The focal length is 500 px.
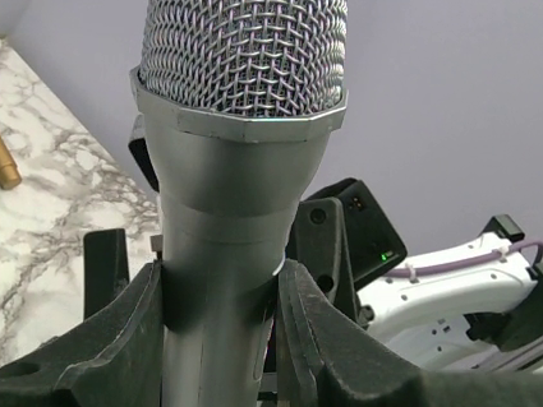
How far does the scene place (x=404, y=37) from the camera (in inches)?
30.39

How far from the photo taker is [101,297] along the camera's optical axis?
0.243 m

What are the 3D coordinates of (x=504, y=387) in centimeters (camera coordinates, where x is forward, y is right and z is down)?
(3.3, 1.5, 1.2)

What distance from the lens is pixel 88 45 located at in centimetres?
88.1

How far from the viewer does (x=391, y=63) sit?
0.785 metres

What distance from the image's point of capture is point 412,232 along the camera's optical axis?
0.845 meters

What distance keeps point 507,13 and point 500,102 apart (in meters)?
0.127

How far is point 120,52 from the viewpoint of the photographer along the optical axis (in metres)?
0.875

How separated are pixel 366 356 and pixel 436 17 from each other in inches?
30.51

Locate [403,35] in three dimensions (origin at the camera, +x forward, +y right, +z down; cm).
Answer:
(77.1, 19.9, -25.6)

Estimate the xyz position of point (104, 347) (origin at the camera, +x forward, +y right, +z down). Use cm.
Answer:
(8.2, -2.8, 2.4)

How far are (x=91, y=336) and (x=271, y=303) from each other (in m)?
0.058

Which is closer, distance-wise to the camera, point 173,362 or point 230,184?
point 230,184

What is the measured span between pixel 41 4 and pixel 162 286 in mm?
924

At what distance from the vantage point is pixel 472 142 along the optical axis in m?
0.792

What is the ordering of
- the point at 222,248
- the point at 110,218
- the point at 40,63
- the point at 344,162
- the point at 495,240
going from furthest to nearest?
the point at 40,63 > the point at 344,162 > the point at 110,218 > the point at 495,240 > the point at 222,248

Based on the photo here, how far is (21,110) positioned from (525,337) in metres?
0.752

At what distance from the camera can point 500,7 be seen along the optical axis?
735mm

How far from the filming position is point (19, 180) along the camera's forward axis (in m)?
0.632

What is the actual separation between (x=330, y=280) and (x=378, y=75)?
63.3cm

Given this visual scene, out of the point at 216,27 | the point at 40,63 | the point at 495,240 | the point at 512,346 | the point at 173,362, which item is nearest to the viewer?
the point at 216,27

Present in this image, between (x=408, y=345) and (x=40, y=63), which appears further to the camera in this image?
(x=40, y=63)

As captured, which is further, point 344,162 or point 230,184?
point 344,162
